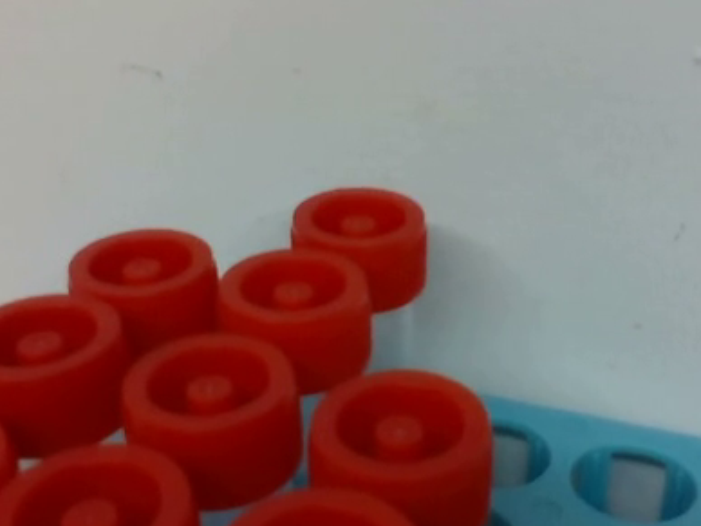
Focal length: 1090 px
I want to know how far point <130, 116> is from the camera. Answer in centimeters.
roughly 25.1 centimeters

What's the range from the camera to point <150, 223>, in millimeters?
roughly 262 millimeters

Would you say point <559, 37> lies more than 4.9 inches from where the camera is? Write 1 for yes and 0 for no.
1

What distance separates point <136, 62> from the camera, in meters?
roughly 0.244 meters

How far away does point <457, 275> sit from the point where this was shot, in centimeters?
roughly 23.6 centimeters

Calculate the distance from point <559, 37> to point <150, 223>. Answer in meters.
roughly 0.108 meters

